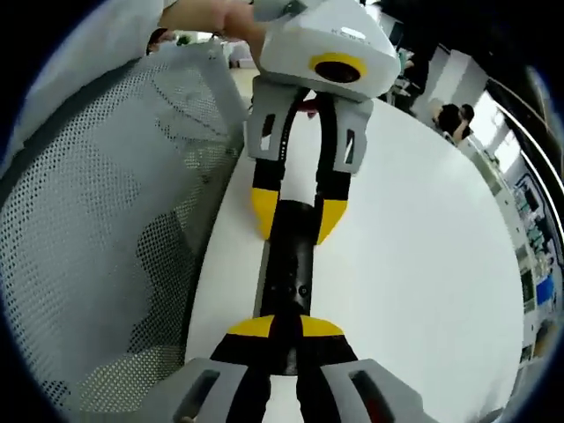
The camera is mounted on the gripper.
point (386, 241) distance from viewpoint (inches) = 7.6
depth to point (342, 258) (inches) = 6.9
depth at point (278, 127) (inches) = 4.8
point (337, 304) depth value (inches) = 5.9
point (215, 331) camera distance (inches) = 4.8
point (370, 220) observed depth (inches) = 8.1
